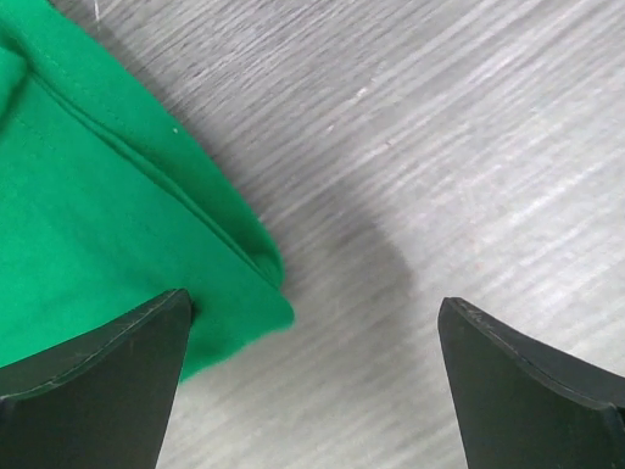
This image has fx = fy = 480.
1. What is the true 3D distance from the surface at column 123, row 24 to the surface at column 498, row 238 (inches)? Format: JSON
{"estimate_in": 5.9}
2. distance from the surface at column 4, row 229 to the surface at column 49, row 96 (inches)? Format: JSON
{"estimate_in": 1.9}
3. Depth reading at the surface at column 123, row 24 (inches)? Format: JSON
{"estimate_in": 6.4}
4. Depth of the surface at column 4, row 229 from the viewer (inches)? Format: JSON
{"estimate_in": 6.6}
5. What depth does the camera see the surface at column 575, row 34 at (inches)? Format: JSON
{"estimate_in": 6.3}
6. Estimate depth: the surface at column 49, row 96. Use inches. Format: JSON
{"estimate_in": 6.3}
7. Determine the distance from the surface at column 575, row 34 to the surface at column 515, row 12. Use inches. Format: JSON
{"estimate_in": 0.9}
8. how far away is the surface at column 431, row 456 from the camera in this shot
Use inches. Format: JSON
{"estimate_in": 7.2}
